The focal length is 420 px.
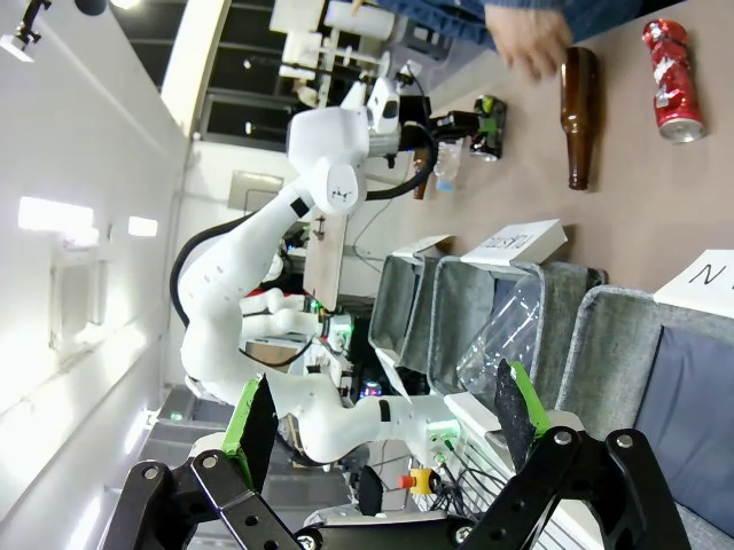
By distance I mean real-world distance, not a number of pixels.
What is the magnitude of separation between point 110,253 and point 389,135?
10.822 ft

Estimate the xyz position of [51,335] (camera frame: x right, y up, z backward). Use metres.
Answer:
(-1.983, -0.329, -2.089)

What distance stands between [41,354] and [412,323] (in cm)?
241.6

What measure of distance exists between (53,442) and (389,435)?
2327 millimetres

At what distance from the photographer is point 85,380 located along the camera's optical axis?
2.572 metres

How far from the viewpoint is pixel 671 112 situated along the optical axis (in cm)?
30.6

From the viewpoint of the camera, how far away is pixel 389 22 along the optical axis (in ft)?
12.759

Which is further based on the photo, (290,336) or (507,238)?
(290,336)

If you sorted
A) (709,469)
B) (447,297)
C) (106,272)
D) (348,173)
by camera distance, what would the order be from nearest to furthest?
(709,469) < (348,173) < (447,297) < (106,272)

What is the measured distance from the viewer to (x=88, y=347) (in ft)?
8.958

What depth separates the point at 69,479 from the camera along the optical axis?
214.2cm

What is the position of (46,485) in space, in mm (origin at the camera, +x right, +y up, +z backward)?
(-1979, -1250, -1815)

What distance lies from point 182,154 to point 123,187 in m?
2.174

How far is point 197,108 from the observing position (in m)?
5.141

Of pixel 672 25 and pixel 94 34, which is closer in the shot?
pixel 672 25

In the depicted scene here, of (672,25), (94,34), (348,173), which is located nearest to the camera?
(672,25)

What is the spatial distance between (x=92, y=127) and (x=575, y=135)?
10.224 ft

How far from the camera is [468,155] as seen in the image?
32.30 inches

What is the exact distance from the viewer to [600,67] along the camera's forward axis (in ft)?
1.488

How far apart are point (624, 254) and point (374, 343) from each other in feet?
2.108

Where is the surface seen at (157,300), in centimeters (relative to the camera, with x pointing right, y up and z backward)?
(-250.1, -21.6, -458.1)

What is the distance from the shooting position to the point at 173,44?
4.600 metres

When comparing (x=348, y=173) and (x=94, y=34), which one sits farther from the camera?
(x=94, y=34)
